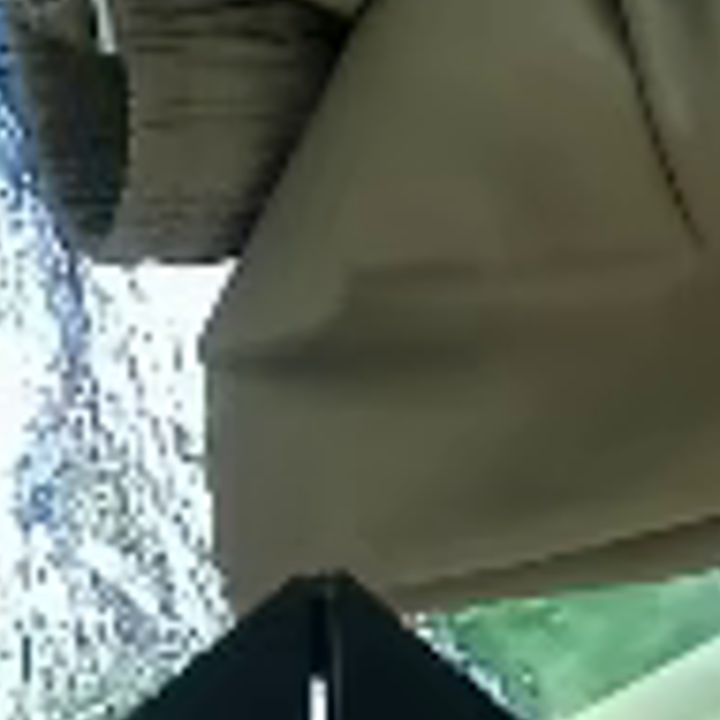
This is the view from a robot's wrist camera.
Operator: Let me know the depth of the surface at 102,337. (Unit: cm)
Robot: 43.2 centimetres.
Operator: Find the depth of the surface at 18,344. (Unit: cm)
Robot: 42.5 centimetres.
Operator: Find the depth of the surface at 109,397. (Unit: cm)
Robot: 43.3 centimetres.
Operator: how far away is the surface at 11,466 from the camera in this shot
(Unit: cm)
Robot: 42.4 centimetres.
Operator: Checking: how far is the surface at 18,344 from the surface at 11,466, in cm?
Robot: 2.8 centimetres.
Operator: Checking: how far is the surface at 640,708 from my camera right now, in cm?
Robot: 47.4 centimetres.
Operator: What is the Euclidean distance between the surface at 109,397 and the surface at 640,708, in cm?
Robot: 16.0 centimetres.
